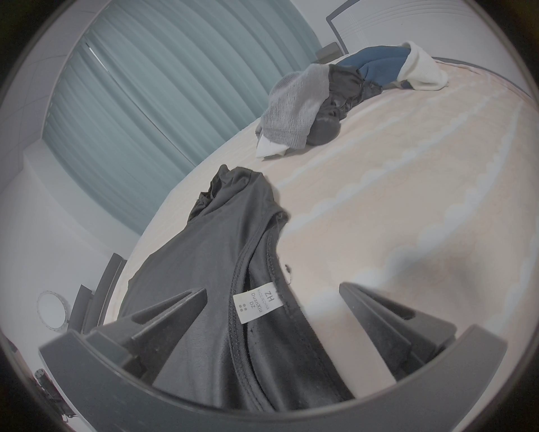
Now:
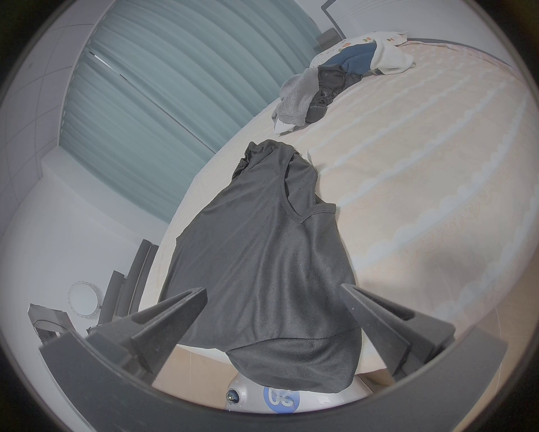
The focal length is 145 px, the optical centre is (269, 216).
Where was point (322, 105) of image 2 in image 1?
[334, 119]
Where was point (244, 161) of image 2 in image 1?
[205, 197]
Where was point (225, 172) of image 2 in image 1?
[191, 201]
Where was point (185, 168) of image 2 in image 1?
[163, 180]
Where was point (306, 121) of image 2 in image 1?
[309, 143]
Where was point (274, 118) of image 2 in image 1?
[258, 133]
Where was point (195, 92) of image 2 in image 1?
[180, 97]
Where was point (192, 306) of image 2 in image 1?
on the gripper
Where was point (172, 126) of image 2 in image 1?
[152, 133]
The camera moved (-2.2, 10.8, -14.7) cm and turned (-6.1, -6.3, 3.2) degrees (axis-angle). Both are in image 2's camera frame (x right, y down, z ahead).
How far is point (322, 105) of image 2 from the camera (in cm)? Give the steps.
Match in image 1: (334, 119)
Lens distortion: too large to triangulate
Depth ~ 32.3 cm
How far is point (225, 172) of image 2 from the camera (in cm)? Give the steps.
Match in image 1: (191, 201)
Lens distortion: too large to triangulate
Depth ~ 62.9 cm
